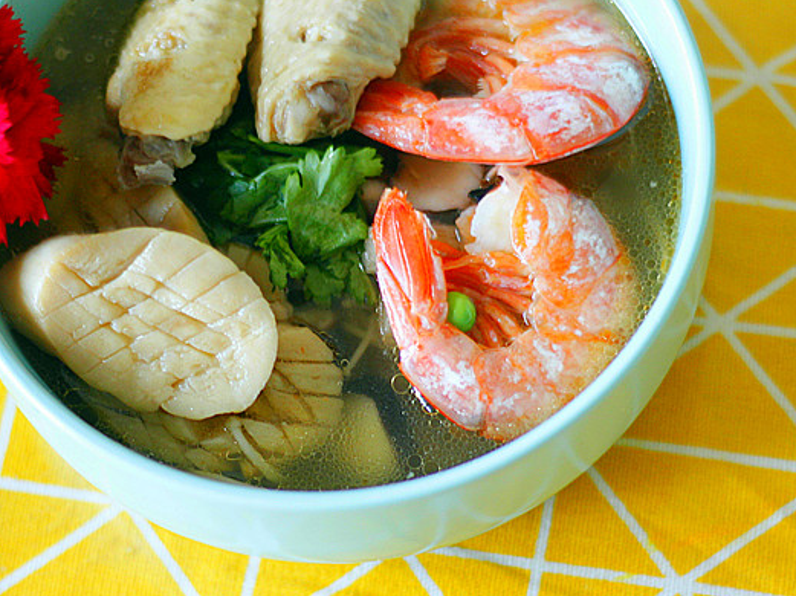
Let's figure out how wide the king oyster mushroom slice at 147,320 is. Answer in cm. No need to be exact. Write numbers in words.

four centimetres

The king oyster mushroom slice at 147,320 length, in cm? No need to be exact. Write numbers in words.

six centimetres

Estimate depth: the cilantro sprig at 287,207. Answer in cm. No need to be exact. Write numbers in words.

thirty-nine centimetres

